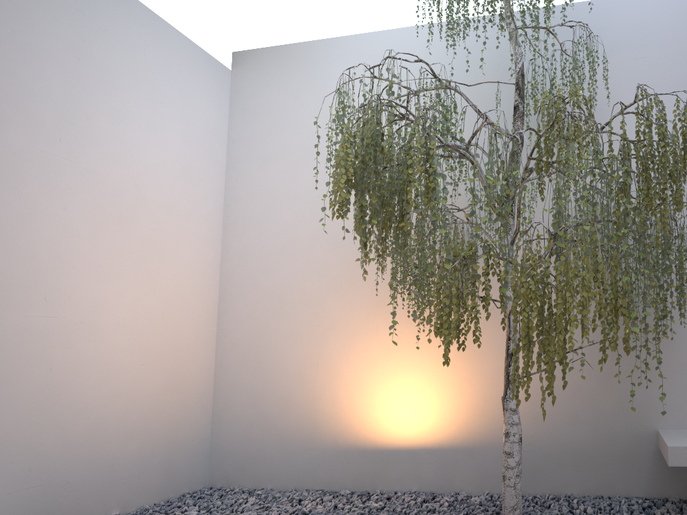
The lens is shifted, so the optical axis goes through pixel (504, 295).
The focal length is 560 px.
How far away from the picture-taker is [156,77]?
3762 mm

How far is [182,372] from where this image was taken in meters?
3.92

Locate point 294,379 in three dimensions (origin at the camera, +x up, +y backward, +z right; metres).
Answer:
(-0.61, -4.09, -1.50)

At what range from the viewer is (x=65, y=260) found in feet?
10.2

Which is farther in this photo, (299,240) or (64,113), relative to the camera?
(299,240)

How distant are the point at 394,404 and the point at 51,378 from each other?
6.30ft

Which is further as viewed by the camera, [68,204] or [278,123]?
[278,123]

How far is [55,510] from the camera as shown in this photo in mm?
3007

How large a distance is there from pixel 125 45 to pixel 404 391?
2849mm

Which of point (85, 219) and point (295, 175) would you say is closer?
point (85, 219)

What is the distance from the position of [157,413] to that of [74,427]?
0.59 meters

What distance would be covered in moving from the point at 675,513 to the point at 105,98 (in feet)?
13.6

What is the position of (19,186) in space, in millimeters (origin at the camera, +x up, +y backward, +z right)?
(558, -2871, -2467)

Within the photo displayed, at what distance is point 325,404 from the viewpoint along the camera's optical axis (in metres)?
4.02

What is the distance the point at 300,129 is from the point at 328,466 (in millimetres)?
2526

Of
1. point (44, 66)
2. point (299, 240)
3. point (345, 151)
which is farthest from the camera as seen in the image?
point (299, 240)

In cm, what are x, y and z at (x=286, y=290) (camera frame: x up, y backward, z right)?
(4, -419, -161)

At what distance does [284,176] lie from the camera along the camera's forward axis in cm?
430

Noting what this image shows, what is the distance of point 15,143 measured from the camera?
285 cm

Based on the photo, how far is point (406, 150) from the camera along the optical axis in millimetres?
2456

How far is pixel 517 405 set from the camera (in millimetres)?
2384

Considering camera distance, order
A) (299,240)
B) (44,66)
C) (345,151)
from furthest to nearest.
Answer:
(299,240), (44,66), (345,151)

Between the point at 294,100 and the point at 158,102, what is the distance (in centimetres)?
93
